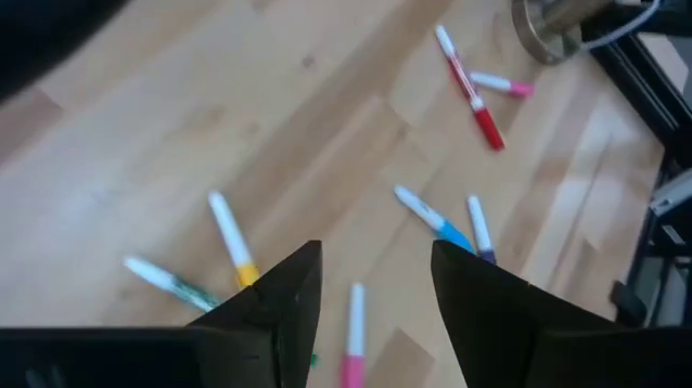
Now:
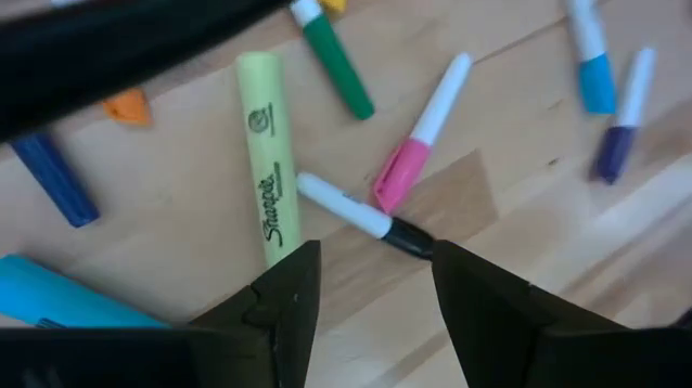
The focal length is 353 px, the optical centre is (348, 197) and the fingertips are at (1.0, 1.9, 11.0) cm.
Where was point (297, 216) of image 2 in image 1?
out of view
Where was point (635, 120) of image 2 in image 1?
[489, 244]
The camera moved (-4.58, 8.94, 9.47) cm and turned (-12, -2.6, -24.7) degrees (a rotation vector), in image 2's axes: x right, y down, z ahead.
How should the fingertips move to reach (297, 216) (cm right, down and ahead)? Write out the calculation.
In image 1: out of view, so can't triangulate
Depth by eye ≈ 15.3 cm
Right of the camera = (x - centre x) * depth / focal length = (297 - 348) * 15.3 / 353 = -2.2 cm
Down from the camera = (y - centre y) * depth / focal length = (216 - 197) * 15.3 / 353 = 0.8 cm
From the fingertips = (right, down, depth) - fingertips = (-2.2, 0.8, 15.3) - (1.0, 1.9, 11.0) = (-3.2, -1.1, 4.3) cm
Between the fingers? no
